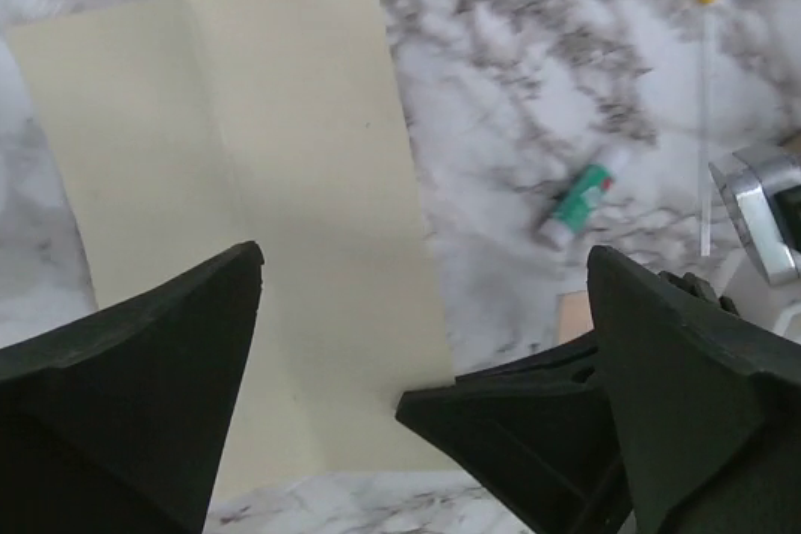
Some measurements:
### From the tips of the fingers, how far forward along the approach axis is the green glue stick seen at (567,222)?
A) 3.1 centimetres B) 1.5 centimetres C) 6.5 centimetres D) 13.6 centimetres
D) 13.6 centimetres

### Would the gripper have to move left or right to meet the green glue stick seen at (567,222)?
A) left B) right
B) right

